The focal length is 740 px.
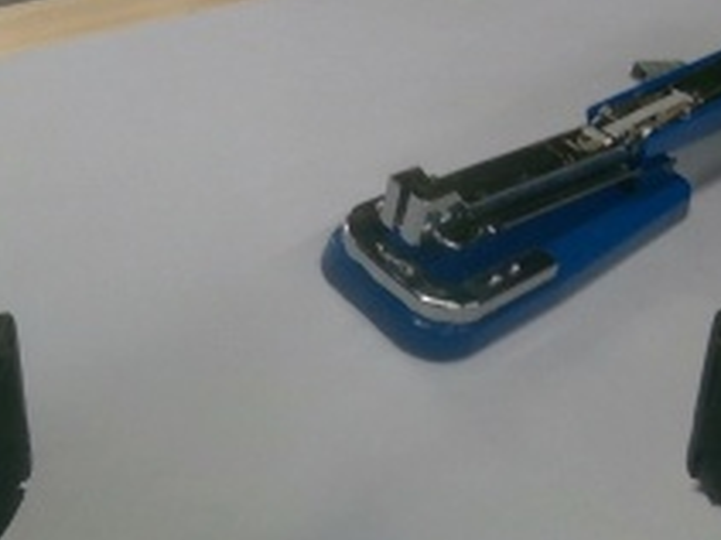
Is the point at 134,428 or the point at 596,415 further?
the point at 596,415

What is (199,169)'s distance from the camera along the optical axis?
0.861 feet

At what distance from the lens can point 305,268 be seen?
0.229 m

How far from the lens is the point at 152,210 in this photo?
0.793ft

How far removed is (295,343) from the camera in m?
0.205

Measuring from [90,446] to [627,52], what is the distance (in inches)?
12.44

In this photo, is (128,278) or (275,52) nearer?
(128,278)

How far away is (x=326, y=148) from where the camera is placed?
0.927 ft

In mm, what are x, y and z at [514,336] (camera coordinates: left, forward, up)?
(-43, 219, -19)

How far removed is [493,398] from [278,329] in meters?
0.061

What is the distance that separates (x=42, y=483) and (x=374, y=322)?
9.8 centimetres

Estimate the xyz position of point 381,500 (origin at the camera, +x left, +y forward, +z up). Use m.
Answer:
(-0.004, 0.172, -0.054)

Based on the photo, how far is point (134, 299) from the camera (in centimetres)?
21.0

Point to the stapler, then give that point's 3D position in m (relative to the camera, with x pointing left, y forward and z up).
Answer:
(562, 196), at (-0.060, 0.234, 0.022)

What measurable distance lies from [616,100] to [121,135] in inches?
6.98

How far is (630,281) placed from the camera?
0.803ft

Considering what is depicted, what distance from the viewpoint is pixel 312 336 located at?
0.684 ft

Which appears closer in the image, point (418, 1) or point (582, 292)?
point (582, 292)
